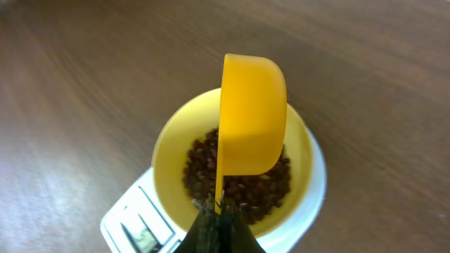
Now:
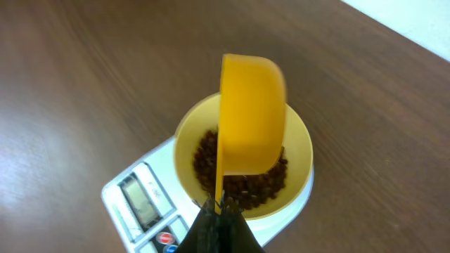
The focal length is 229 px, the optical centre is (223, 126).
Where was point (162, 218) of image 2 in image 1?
[162, 245]
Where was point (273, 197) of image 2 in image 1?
[278, 205]
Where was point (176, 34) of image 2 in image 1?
[159, 45]
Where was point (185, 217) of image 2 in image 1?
hidden
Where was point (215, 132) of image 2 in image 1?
[204, 140]
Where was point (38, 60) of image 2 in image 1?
[32, 100]
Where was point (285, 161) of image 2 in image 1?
[287, 161]
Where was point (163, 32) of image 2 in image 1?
[146, 46]
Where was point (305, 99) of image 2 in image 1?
[304, 84]
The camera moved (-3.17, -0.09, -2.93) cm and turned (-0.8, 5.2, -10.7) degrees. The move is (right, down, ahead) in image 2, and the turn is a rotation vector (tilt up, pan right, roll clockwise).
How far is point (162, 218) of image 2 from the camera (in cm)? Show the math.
Match in image 1: (162, 245)
Lens distortion: small
Corrected for the turn = (162, 245) rotated by (0.8, -5.2, 10.7) degrees = (118, 229)
Parallax in x = 118 - 162 = -44 px
Pixels from centre = 118 - 223 = -105 px
Depth = (focal length * move right - pixels from centre * move ahead) / parallax = (229 * (-3.17) - (-105) * (-2.93)) / (-44) = (-725.93 - 307.65) / (-44) = -1033.58 / (-44) = 23.5 cm
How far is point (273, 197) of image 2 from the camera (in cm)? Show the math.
Match in image 1: (278, 205)
Lens distortion: small
Corrected for the turn = (278, 205) rotated by (0.8, -5.2, 10.7) degrees = (241, 207)
Parallax in x = 241 - 273 = -32 px
Pixels from centre = 241 - 223 = 18 px
Depth = (focal length * move right - pixels from centre * move ahead) / parallax = (229 * (-3.17) - 18 * (-2.93)) / (-32) = (-725.93 - (-52.74)) / (-32) = -673.19 / (-32) = 21.0 cm
